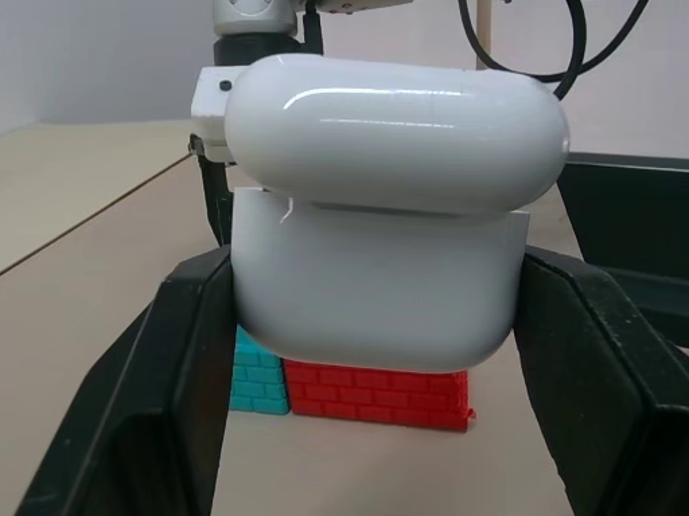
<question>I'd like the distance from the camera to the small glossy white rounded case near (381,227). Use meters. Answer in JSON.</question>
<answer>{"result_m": 0.08}</answer>
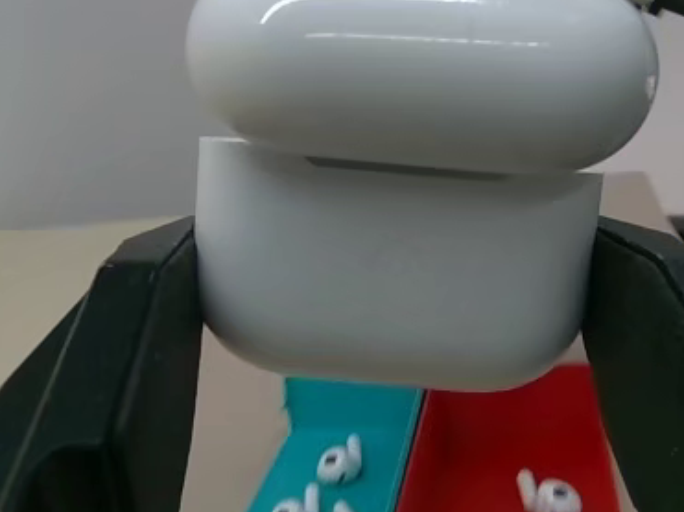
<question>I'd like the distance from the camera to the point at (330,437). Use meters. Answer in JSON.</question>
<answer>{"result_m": 0.35}</answer>
